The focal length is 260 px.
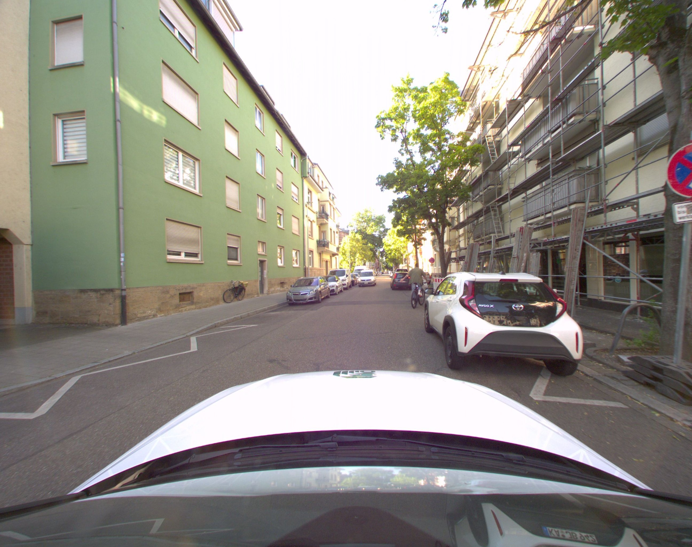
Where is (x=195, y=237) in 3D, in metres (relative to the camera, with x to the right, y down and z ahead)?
(-6.77, -1.50, 11.29)

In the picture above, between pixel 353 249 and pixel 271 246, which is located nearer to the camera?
pixel 271 246

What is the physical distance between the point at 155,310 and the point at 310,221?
2103cm

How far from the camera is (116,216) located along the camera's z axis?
7.92 metres

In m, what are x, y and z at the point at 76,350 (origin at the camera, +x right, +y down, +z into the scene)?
(-5.97, 1.69, 5.63)

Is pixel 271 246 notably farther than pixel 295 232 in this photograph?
No

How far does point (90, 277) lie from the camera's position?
800 cm

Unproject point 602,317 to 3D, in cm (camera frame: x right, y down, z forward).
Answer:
(685, 124, 705)

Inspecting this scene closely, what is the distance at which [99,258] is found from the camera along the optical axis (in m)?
7.96

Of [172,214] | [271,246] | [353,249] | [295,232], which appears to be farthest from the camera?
[353,249]

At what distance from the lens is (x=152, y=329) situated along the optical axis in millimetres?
7650

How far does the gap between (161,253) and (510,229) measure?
47.4 ft

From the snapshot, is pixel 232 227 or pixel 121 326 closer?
pixel 121 326

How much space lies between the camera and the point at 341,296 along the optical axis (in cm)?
1663

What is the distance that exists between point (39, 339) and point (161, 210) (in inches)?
198

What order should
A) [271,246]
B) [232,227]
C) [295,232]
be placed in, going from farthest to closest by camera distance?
[295,232] > [271,246] > [232,227]

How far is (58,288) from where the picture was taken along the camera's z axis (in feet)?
26.7

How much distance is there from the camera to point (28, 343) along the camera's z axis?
6.05m

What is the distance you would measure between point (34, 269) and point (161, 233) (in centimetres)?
364

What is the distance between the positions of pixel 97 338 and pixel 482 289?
29.4 ft

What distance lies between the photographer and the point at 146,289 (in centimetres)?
880

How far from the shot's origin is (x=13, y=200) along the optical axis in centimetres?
780

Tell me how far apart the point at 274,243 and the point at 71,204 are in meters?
11.5
